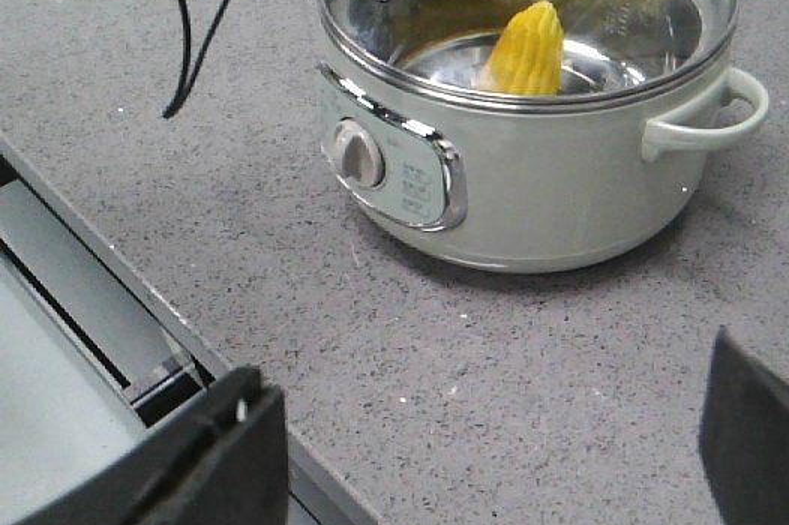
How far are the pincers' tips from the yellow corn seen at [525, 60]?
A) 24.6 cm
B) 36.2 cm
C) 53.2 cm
B
